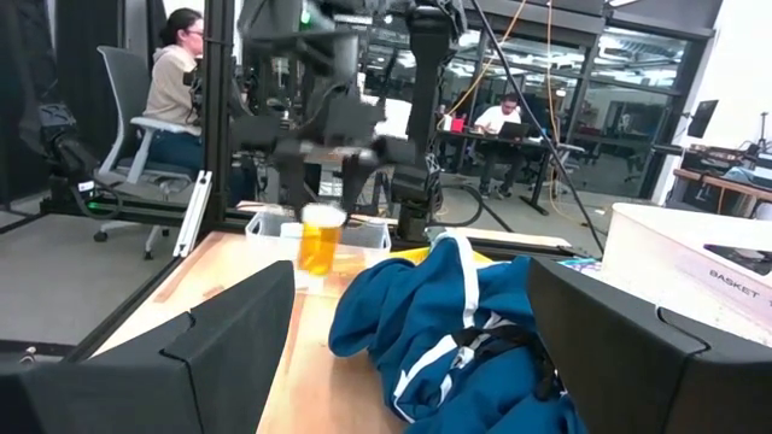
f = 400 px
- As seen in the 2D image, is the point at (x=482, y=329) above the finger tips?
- no
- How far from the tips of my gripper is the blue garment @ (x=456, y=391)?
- 215 mm
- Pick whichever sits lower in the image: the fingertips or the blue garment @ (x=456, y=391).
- the blue garment @ (x=456, y=391)
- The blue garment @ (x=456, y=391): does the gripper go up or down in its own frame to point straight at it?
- down
